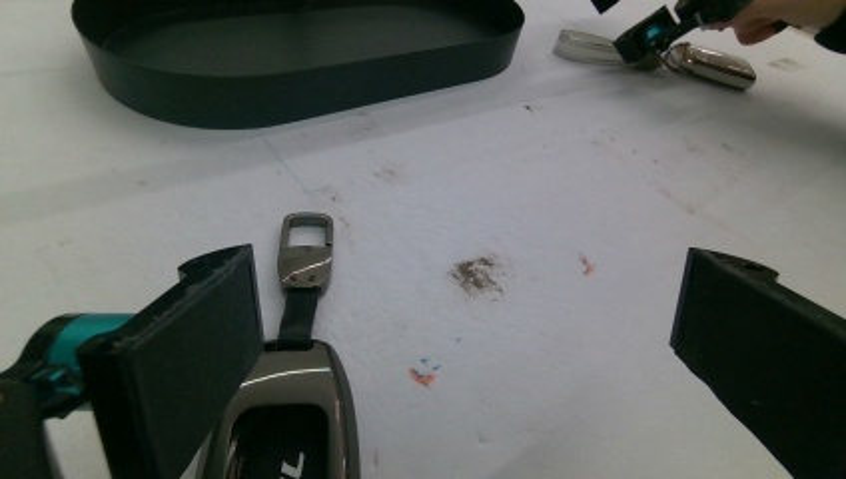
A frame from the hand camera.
1. Estimate how far from the lens the silver key fob at (701,62) is. I need it in millimetres. Return JSON.
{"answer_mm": 378}
2. Do you know how wide the metal clasp is in millimetres? Return JSON.
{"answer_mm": 20}
